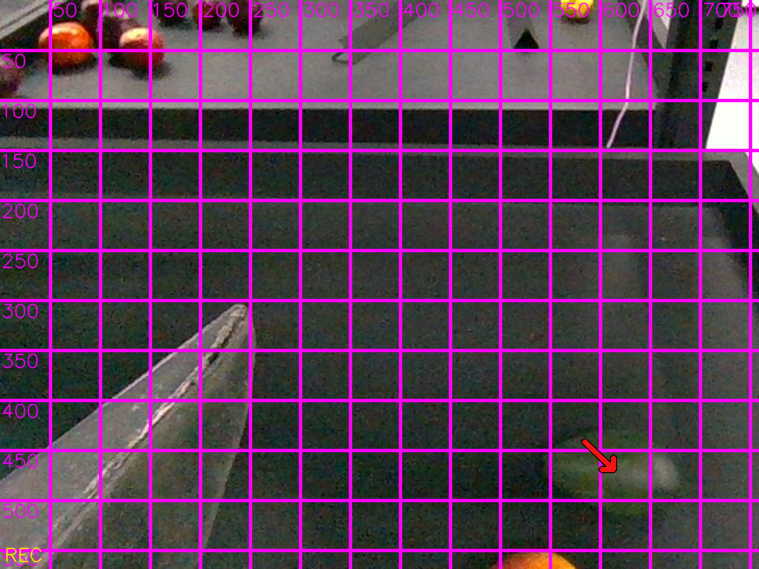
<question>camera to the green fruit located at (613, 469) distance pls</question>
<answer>45.8 cm</answer>
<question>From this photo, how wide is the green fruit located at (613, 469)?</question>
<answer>5.8 cm</answer>
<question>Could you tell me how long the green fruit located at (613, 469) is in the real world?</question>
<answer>8.4 cm</answer>
